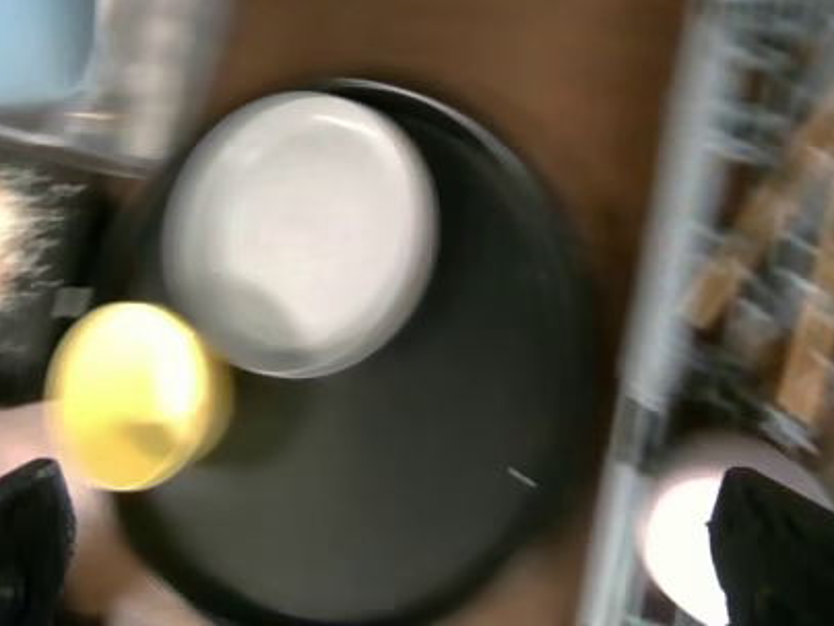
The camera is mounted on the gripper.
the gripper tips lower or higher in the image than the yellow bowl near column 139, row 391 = lower
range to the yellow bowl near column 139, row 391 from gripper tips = 17.0 inches
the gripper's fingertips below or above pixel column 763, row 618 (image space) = above
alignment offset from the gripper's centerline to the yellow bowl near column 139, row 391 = left: 7.2 inches; down: 8.7 inches
